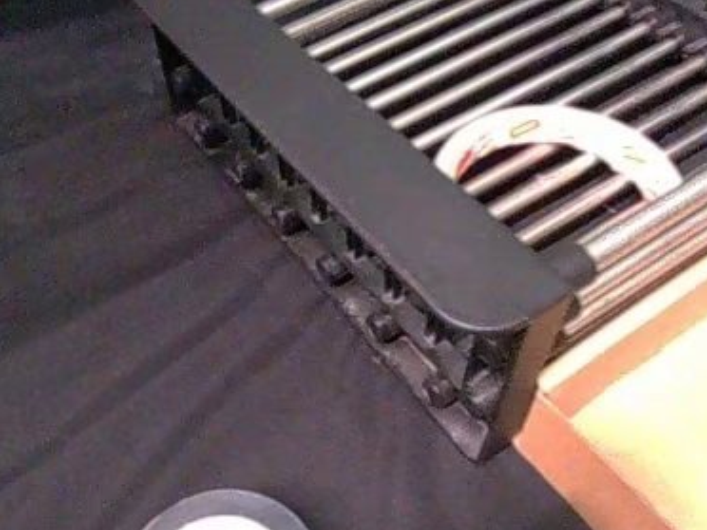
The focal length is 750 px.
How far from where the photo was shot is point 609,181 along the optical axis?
304 millimetres

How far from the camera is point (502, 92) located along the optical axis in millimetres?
355

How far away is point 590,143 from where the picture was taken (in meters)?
0.313

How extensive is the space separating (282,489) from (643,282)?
0.424 feet

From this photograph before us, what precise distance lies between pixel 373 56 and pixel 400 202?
18.5 cm

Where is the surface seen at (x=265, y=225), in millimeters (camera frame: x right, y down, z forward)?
(-37, -16, 311)

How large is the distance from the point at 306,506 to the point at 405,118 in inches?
6.86

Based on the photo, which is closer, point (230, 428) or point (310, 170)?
point (310, 170)

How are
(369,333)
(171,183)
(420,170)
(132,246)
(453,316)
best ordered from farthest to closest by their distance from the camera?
(171,183)
(132,246)
(369,333)
(420,170)
(453,316)

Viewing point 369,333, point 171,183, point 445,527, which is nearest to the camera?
point 445,527

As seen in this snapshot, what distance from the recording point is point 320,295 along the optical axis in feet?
0.944

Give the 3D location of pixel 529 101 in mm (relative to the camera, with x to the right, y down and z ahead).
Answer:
(77, -71, 344)

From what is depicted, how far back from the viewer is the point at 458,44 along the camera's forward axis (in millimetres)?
368

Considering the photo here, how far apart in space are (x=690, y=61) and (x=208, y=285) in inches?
9.22

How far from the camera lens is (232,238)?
30.7 centimetres

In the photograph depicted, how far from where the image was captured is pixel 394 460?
0.243 metres

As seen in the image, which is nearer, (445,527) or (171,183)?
(445,527)

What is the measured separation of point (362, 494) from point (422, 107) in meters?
0.174

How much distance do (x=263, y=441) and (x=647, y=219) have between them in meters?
0.136

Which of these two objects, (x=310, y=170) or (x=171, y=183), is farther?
(x=171, y=183)

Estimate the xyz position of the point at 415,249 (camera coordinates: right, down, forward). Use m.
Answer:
(0.015, -0.003, 0.186)

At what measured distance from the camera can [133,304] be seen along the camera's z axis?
287 mm

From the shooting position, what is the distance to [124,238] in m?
0.309
